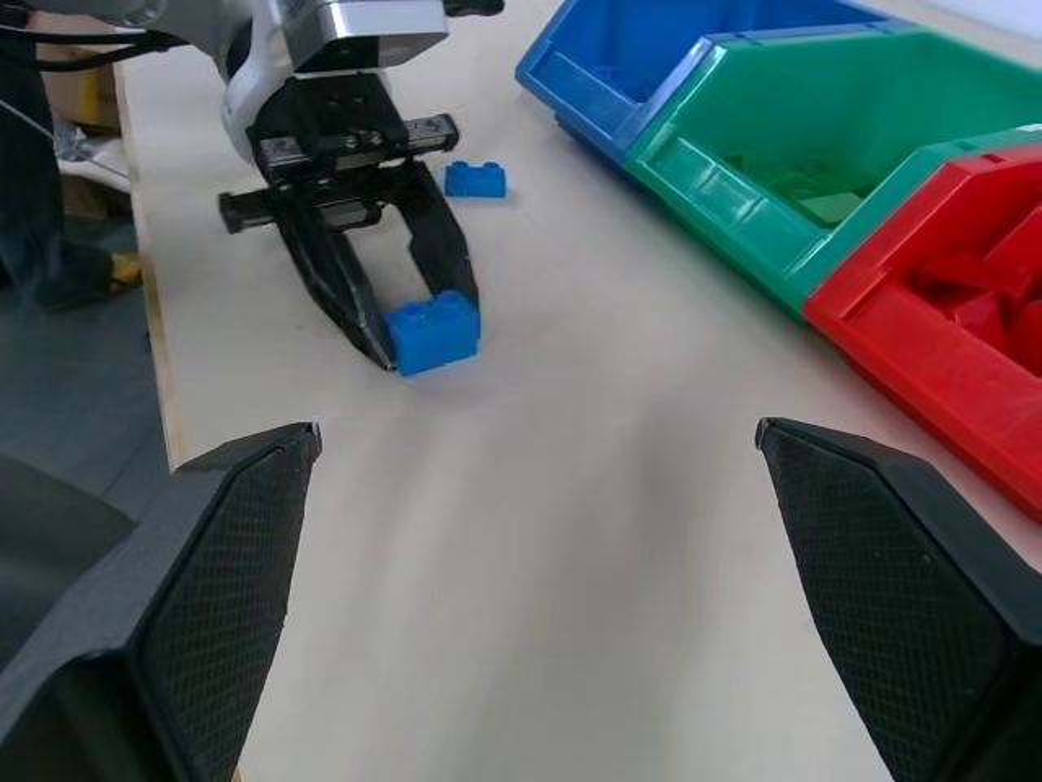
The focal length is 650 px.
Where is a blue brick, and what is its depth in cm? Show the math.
Position in the image: (435, 333)
Edges: (396, 343), (479, 318)
Size in the image = √((479 − 396)² + (343 − 318)²) = 87 px
Real size ≈ 3.2 cm
Depth = focal length × real size ÷ size in the image = 650 × 3.2 ÷ 87 = 23.9 cm
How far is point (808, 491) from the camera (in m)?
0.090
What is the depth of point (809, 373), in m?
0.253
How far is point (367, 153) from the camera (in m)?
0.234
